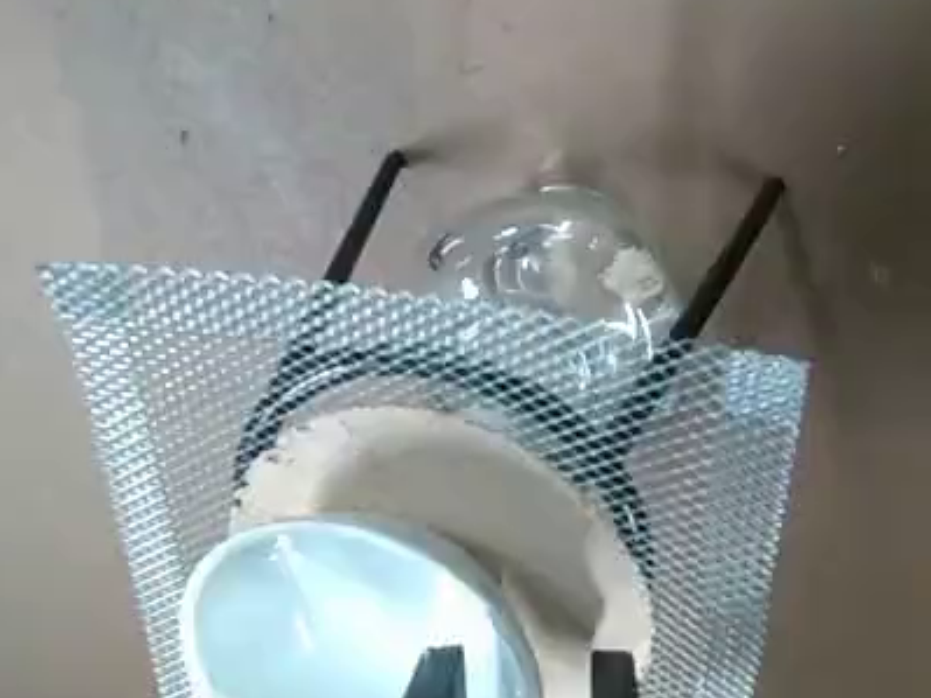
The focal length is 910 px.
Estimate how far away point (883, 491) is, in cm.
29.3
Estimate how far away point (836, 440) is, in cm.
28.6
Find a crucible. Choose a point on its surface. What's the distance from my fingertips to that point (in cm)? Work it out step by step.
Where the fingertips would meet: pixel (529, 694), depth: about 15.6 cm
Crucible: pixel (341, 643), depth: about 16.4 cm
Ahead = object depth - fingertip depth = 16.4 - 15.6 = 0.8 cm
Right of the fingertips: about -3.5 cm
Down from the fingertips: about -0.6 cm
Distance = sqrt(ahead^2 + right^2 + down^2) = sqrt(0.8^2 + (-3.5)^2 + (-0.6)^2) = 3.6 cm
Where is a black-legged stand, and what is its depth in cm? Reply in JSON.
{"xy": [726, 257], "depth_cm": 21.2}
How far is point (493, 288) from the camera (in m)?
0.232
